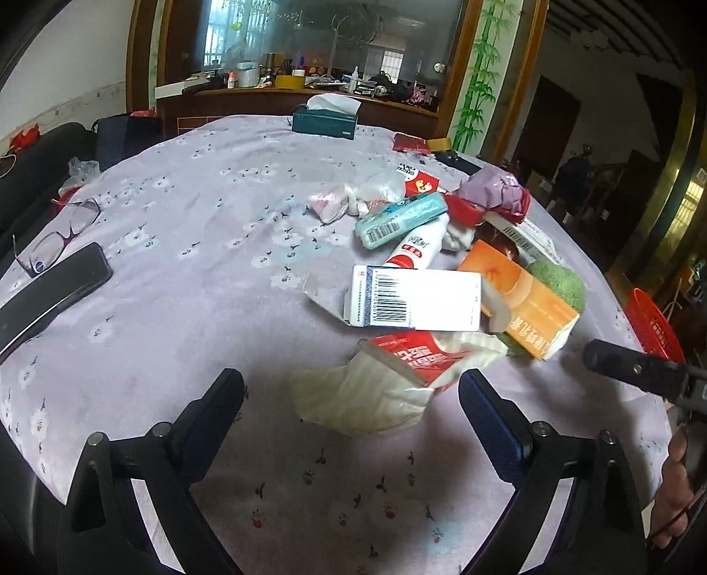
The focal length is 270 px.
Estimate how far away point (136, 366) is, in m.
0.125
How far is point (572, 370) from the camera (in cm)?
17.8
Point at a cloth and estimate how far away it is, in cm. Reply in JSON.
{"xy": [210, 236], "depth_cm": 22.6}
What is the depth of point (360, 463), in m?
0.116
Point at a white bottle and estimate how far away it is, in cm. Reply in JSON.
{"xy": [418, 248], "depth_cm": 19.9}
